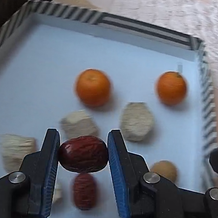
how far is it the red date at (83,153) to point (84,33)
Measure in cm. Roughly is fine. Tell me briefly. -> It's about 19 cm.
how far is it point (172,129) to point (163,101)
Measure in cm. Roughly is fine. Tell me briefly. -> It's about 3 cm.
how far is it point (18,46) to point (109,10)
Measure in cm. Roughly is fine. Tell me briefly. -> It's about 15 cm.
